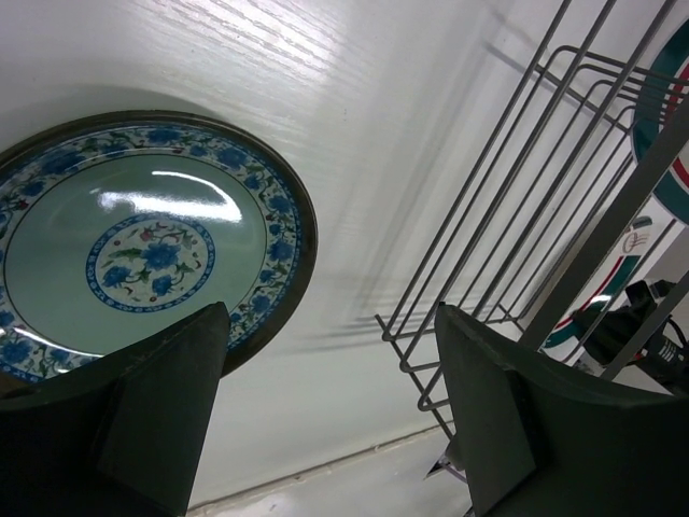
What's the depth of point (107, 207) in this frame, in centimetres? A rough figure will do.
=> 16 cm
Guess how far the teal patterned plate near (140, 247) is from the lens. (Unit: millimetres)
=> 179 mm
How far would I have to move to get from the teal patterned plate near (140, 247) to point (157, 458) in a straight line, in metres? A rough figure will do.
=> 0.11 m
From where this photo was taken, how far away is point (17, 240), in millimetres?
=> 150 mm
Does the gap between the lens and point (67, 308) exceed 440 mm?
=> no
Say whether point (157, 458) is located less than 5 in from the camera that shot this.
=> yes
